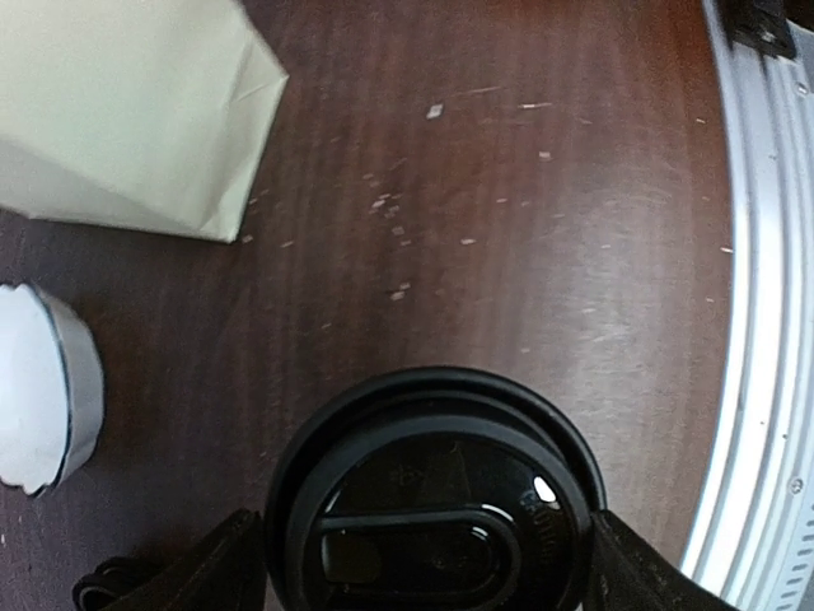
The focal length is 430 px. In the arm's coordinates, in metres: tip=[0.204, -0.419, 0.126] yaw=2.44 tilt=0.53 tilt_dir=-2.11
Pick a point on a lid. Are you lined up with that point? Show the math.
Lid: pixel (439, 489)
Where the gripper would land: (423, 540)
Gap right in the image ≈ 0.004 m
Gap up in the image ≈ 0.015 m
Image right, in the arm's axes = (cos(yaw), sin(yaw)) = (cos(2.44), sin(2.44)) = (-0.764, 0.645)
Image up, in the arm's axes = (-sin(yaw), cos(yaw)) = (-0.645, -0.764)
Move = gap right × image right + gap up × image up = 0.004 × (-0.764, 0.645) + 0.015 × (-0.645, -0.764) = (-0.013, -0.009) m
Target = tip + move = (0.204, -0.419) + (-0.013, -0.009) = (0.191, -0.428) m
Distance to move = √((-0.013)² + (-0.009)²) = 0.016 m
Lined up (within 0.02 m)? 0.016 < 0.02, so yes
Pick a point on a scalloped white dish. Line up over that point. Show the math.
Scalloped white dish: pixel (52, 387)
Where the gripper would land: (423, 540)
Gap right in the image ≈ -0.216 m
Gap up in the image ≈ 0.022 m
Image right, in the arm's axes = (cos(yaw), sin(yaw)) = (cos(2.44), sin(2.44)) = (-0.764, 0.645)
Image up, in the arm's axes = (-sin(yaw), cos(yaw)) = (-0.645, -0.764)
Move = gap right × image right + gap up × image up = -0.216 × (-0.764, 0.645) + 0.022 × (-0.645, -0.764) = (0.151, -0.156) m
Target = tip + move = (0.204, -0.419) + (0.151, -0.156) = (0.355, -0.575) m
Distance to move = √(0.151² + (-0.156)²) = 0.217 m
Lined up to begin with (within 0.02 m)? 0.217 ≥ 0.02, so no
